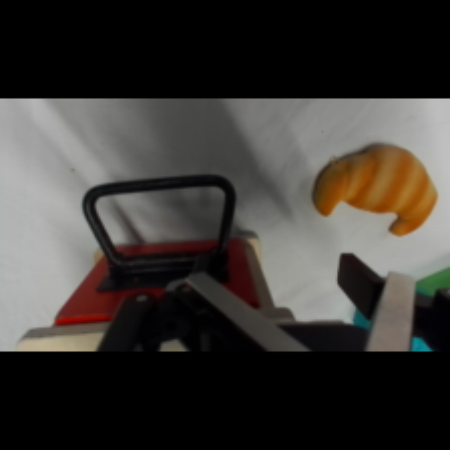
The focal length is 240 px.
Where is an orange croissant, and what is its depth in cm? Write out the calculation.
Location: (382, 179)
Endpoints: (324, 171), (434, 201)
Apparent size = sqrt((434 - 324)**2 + (201 - 171)**2) = 114 px
Real size ~ 10.2 cm
Depth = focal length * real size / apparent size = 240 * 10.2 / 114 = 21.5 cm
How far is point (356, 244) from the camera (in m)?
0.250
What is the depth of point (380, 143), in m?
0.212
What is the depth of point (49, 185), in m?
0.204
